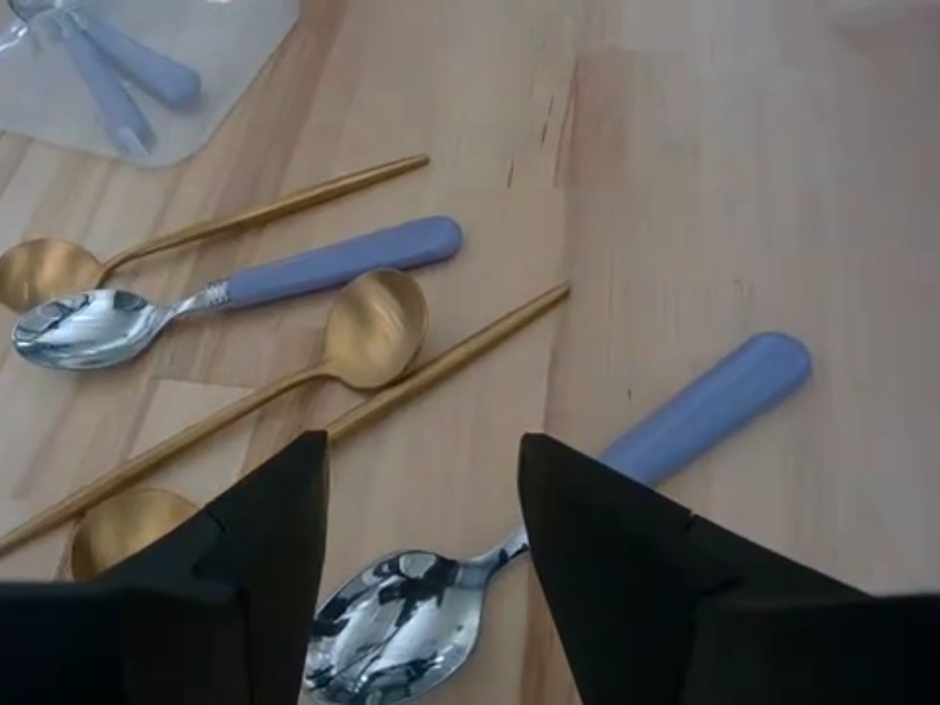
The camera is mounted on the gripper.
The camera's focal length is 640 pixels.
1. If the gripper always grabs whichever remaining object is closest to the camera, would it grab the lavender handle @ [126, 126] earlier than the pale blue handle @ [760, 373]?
no
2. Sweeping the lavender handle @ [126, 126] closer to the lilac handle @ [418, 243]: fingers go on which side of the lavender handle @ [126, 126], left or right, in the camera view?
left
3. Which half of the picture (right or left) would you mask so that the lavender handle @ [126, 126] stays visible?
right
